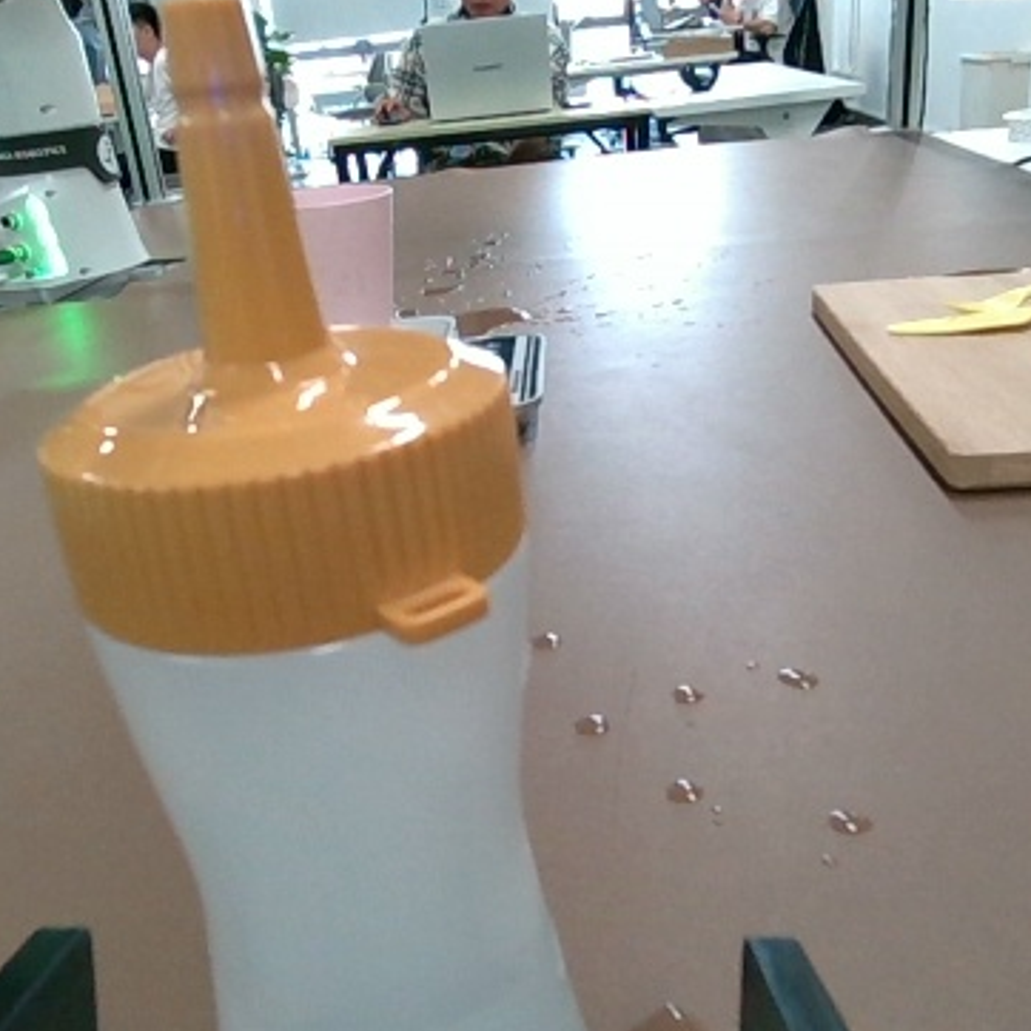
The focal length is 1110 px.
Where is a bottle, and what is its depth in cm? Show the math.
Pixel: (348, 864)
Edge pixels: (105, 667), (526, 597)
Size in the image = √((526 − 105)² + (667 − 597)²) = 427 px
Physical size ≈ 4.9 cm
Distance = focal length × physical size ÷ size in the image = 1110 × 4.9 ÷ 427 = 12.7 cm
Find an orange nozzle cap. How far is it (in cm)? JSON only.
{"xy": [286, 485], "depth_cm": 10.6}
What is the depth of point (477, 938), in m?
0.135
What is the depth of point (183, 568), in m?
0.111
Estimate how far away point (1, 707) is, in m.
0.378
